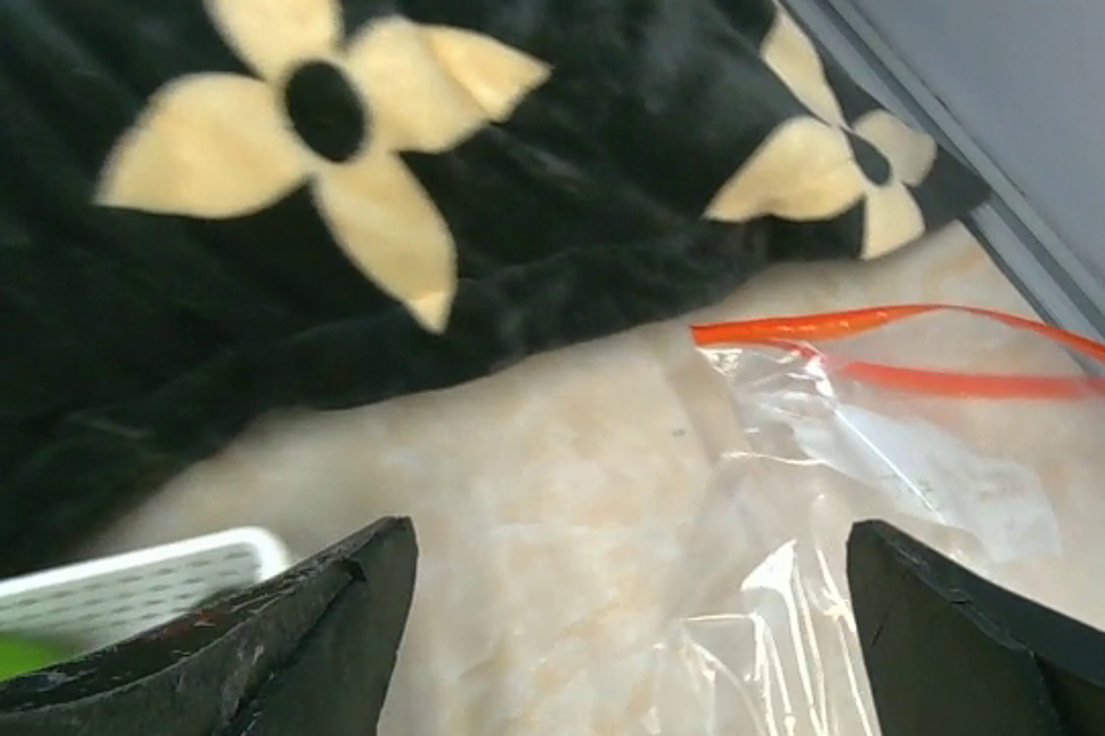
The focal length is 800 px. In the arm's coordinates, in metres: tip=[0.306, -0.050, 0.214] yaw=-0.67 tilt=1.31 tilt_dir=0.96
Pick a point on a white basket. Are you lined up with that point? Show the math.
White basket: at (88, 606)
Going straight down, the gripper lands at: (729, 686)
Error right in the picture ~ -0.253 m
Error up in the picture ~ 0.027 m
Picture right, in the arm's axes = (cos(yaw), sin(yaw)) = (cos(-0.67), sin(-0.67)) = (0.784, -0.621)
Picture up, in the arm's axes = (-sin(yaw), cos(yaw)) = (0.621, 0.784)
Move = error right * picture right + error up * picture up = -0.253 * (0.784, -0.621) + 0.027 * (0.621, 0.784) = (-0.182, 0.178) m
Goal = tip + move = (0.306, -0.050) + (-0.182, 0.178) = (0.124, 0.128) m
Distance to move = sqrt((-0.182)**2 + 0.178**2) = 0.255 m
Lined up (within 0.02 m)? 0.255 >= 0.02, so no
